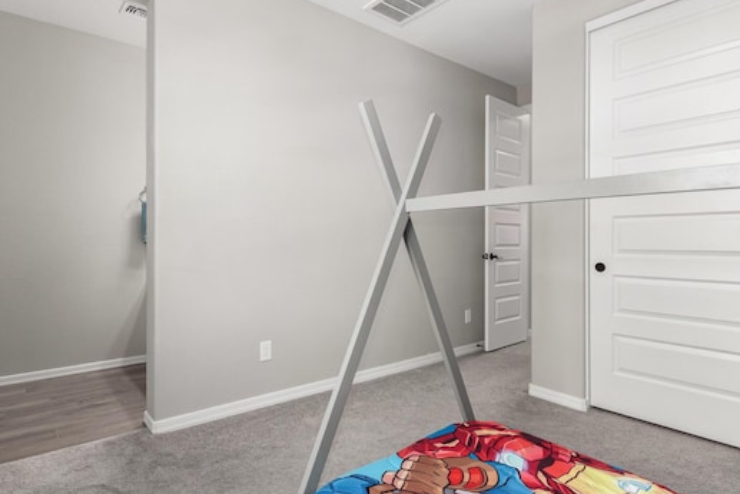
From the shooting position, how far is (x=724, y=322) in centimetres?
231

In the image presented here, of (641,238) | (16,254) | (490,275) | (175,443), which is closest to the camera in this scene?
(175,443)

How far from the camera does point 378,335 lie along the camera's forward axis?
133 inches

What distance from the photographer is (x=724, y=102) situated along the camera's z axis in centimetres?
228

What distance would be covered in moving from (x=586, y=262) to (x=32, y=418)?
11.1 feet

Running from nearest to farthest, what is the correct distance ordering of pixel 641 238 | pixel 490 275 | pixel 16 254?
pixel 641 238 < pixel 16 254 < pixel 490 275

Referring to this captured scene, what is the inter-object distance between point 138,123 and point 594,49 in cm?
341

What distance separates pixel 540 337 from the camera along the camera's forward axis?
2.98 m

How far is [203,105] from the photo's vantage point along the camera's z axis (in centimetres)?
242

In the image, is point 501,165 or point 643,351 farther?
point 501,165

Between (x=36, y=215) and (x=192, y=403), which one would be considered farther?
(x=36, y=215)

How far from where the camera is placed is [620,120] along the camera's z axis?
2621 mm

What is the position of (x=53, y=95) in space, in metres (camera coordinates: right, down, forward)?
(-2.38, -1.14, 3.12)

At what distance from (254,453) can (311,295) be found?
43.2 inches

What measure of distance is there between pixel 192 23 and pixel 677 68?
2.64 m

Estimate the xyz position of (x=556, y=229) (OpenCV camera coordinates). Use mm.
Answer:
(1188, -113, 2891)

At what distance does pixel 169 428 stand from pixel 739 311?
2.94 metres

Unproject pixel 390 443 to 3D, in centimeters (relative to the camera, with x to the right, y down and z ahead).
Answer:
(9, 98, 221)

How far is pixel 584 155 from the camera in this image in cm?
276

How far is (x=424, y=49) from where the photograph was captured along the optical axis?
366 centimetres

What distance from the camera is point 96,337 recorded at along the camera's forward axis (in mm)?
3377

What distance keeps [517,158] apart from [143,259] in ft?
11.7

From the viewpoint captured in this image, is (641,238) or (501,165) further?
(501,165)
